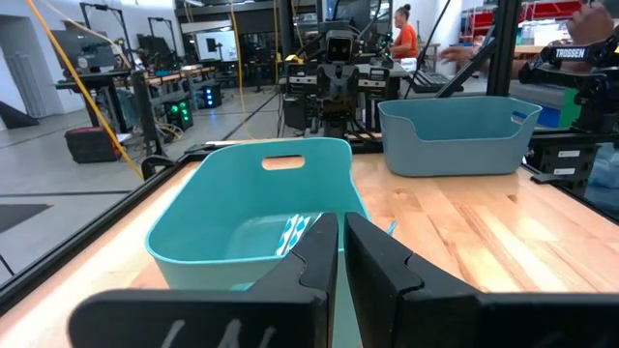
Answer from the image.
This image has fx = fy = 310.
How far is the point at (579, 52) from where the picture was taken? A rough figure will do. 2 feet
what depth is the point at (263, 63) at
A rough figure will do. 15 feet
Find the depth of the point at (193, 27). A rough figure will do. 15 feet
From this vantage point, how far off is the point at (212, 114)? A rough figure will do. 17 feet
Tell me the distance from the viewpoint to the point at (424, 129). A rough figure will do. 2 feet
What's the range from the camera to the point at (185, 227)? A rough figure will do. 1 foot
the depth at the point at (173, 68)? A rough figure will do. 15 feet
